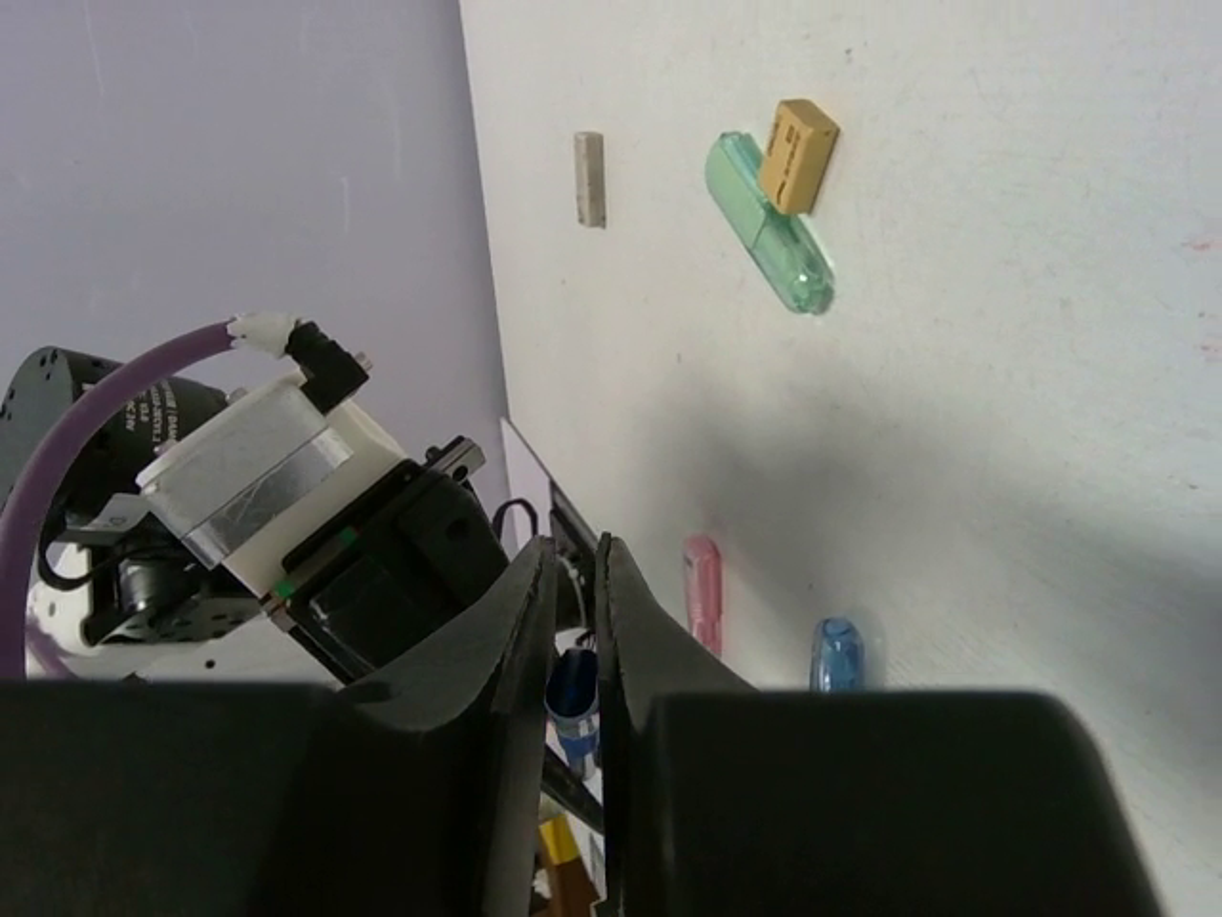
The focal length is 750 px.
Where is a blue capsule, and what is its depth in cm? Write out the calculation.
Location: (837, 667)
Opposite edges: (814, 655), (863, 655)
Size in pixels = 863 - 814 = 49 px
True size ~ 2.0 cm
Distance from the camera = focal length * true size / size in pixels = 750 * 2.0 / 49 = 30.6 cm
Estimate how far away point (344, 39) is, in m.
0.70
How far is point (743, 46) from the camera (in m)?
0.29
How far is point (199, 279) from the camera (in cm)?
73.4
